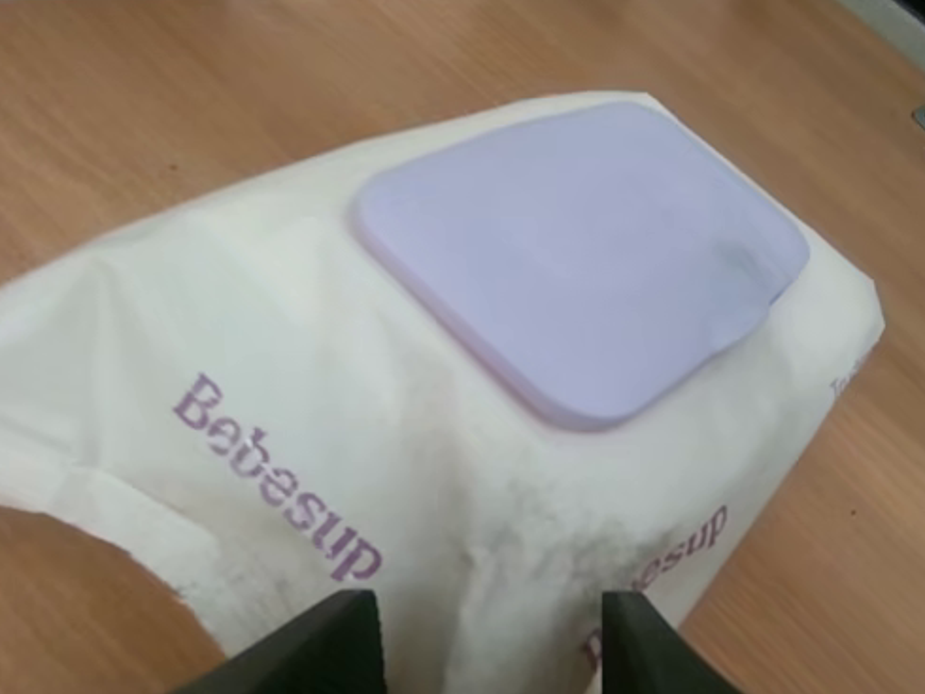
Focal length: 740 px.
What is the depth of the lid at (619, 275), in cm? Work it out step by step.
Actual span ≈ 7.0 cm
Edges: (478, 134), (705, 361)
Span in the image = √((705 - 478)² + (361 - 134)²) = 321 px
Distance = focal length × actual span / span in the image = 740 × 7.0 / 321 = 16.1 cm
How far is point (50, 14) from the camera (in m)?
0.236
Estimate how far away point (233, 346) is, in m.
0.108
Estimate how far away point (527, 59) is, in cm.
34.8
